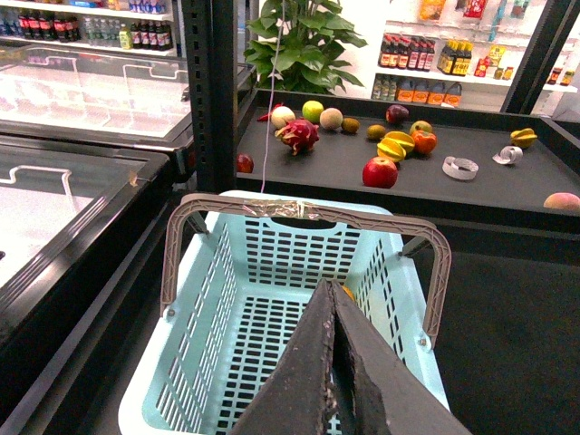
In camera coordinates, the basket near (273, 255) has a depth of 0.648m.
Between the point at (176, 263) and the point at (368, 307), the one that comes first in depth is the point at (176, 263).
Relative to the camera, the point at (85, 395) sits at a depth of 0.467m.
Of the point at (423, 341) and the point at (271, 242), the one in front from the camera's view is the point at (423, 341).
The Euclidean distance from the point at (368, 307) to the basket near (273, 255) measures 0.188m.
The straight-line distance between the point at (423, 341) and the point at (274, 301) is 0.332m.
